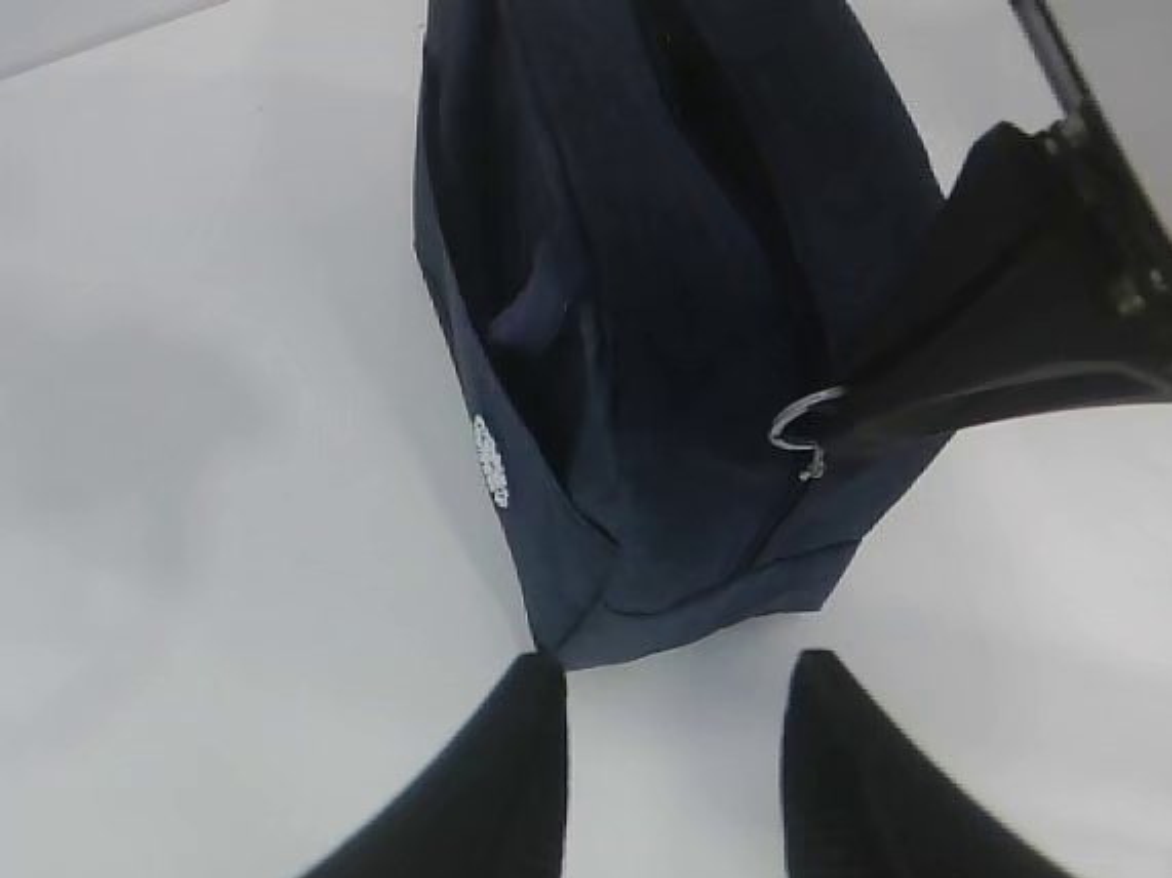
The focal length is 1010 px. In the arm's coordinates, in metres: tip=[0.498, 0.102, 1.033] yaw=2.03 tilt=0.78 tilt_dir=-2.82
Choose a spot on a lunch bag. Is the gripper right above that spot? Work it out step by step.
Lunch bag: at (639, 308)
Spot straight below the gripper: (566, 834)
Offset right in the picture: about 0.003 m
Offset up in the picture: about 0.110 m
Picture right, in the arm's axes = (cos(yaw), sin(yaw)) = (cos(2.03), sin(2.03)) = (-0.443, 0.896)
Picture up, in the arm's axes = (-sin(yaw), cos(yaw)) = (-0.896, -0.443)
Move = offset right * picture right + offset up * picture up = 0.003 * (-0.443, 0.896) + 0.110 * (-0.896, -0.443) = (-0.100, -0.046) m
Target = tip + move = (0.498, 0.102) + (-0.100, -0.046) = (0.398, 0.056) m
Distance to move = sqrt((-0.100)^2 + (-0.046)^2) = 0.110 m
Lined up (within 0.02 m)? 0.110 >= 0.02, so no
